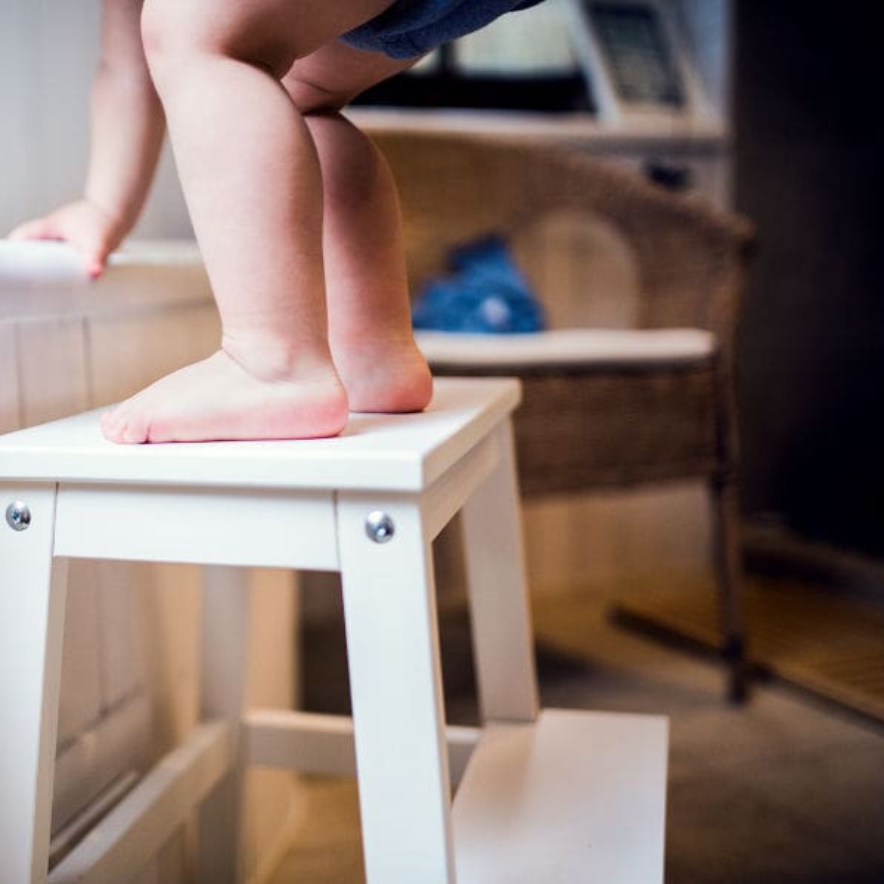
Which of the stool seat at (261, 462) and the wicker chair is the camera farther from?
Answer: My answer is the wicker chair.
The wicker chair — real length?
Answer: It measures roughly 0.74 metres.
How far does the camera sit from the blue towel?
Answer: Close to 2.10 metres.
